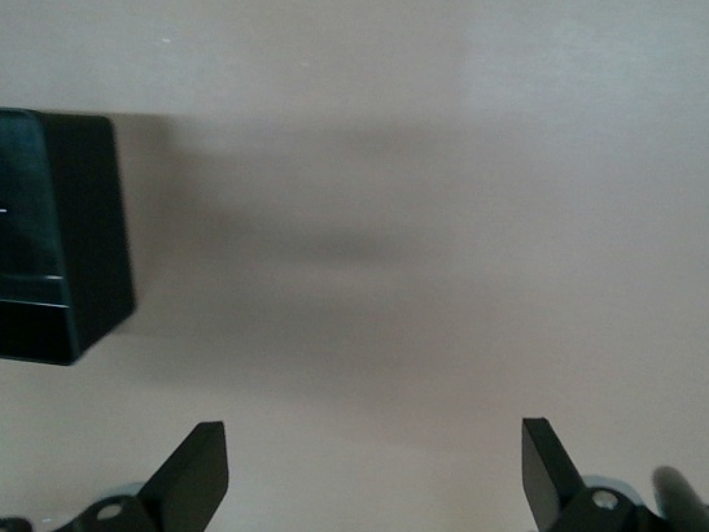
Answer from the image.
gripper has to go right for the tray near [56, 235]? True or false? false
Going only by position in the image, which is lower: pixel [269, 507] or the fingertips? In the image, pixel [269, 507] appears lower than the fingertips.
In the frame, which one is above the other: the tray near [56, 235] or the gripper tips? The tray near [56, 235] appears above the gripper tips in the frame.
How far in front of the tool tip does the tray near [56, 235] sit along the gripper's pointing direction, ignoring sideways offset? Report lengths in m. Looks like 0.279m.
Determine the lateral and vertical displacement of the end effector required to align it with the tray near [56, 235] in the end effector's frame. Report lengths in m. Move the gripper 0.293m left and 0.036m up.
